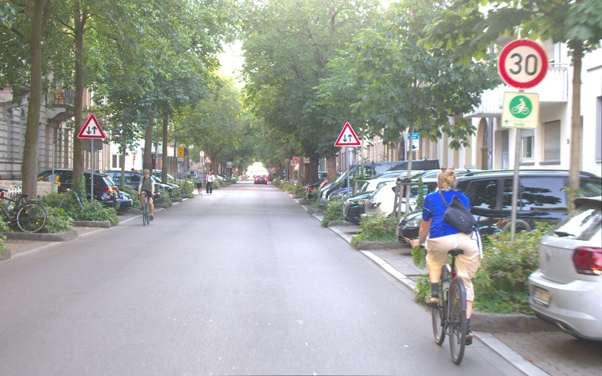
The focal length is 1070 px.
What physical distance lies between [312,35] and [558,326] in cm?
3500

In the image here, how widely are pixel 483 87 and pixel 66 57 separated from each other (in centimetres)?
1204

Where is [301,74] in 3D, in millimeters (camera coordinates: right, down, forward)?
(130, -4867, 47739)

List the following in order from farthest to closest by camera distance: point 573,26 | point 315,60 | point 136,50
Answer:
1. point 315,60
2. point 136,50
3. point 573,26

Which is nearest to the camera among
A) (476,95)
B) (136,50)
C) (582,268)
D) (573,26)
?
(582,268)

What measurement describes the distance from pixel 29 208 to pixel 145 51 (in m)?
7.16

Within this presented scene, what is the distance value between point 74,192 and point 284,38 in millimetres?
15008

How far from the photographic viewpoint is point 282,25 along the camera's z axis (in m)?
44.7

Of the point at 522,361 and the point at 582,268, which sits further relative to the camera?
the point at 522,361

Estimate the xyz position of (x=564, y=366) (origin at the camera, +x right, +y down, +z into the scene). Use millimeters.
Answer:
(2264, 1541, 9164)

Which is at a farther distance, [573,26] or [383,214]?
[383,214]

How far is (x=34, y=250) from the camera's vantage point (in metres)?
21.4

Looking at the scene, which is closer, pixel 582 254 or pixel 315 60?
pixel 582 254

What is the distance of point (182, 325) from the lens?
11131mm

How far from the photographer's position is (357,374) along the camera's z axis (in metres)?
8.70

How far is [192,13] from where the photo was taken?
81.7ft

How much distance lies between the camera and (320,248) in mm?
23712

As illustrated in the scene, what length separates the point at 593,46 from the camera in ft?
32.6

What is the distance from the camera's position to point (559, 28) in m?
13.1

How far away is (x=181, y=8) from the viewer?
2576 centimetres

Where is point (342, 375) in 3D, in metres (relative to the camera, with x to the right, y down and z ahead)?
(0.35, 1.52, 8.60)

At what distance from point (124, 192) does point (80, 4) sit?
968 cm

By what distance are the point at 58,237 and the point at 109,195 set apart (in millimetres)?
11408
